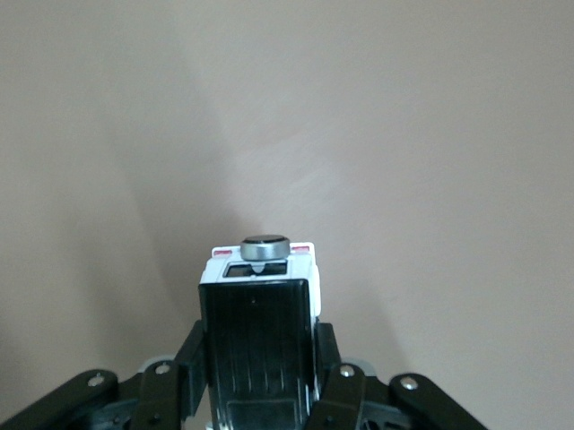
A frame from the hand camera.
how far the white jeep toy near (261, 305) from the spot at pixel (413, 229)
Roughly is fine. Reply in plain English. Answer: They're about 18 cm apart.
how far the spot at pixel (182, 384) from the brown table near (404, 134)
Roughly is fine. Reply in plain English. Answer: They're about 24 cm apart.
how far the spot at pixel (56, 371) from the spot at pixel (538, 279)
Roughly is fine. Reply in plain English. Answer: They're about 38 cm apart.
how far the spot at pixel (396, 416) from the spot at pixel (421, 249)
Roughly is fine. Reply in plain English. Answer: They're about 19 cm apart.
